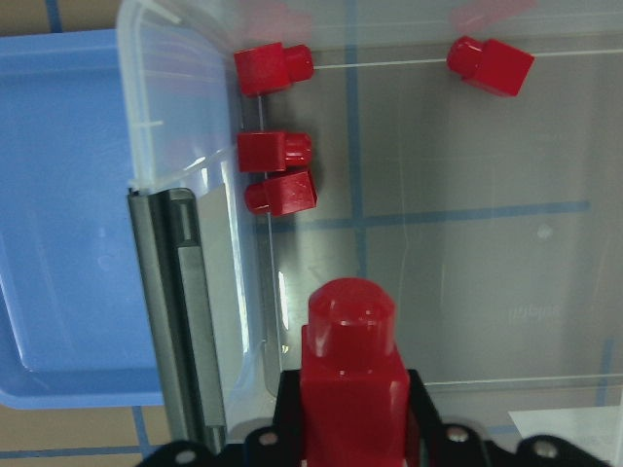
At what distance from the camera does the spot at pixel (x=191, y=424) appear?
Answer: 266 mm
At what distance from the camera does the spot at pixel (x=104, y=270) appear?
Answer: 426 mm
At what distance from the camera does the spot at pixel (x=587, y=125) appear?
Answer: 380 mm
At what distance from the camera does the spot at pixel (x=605, y=122) appear?
Answer: 379 mm
At what distance from the camera does the spot at pixel (x=434, y=342) appear?
Answer: 442 mm
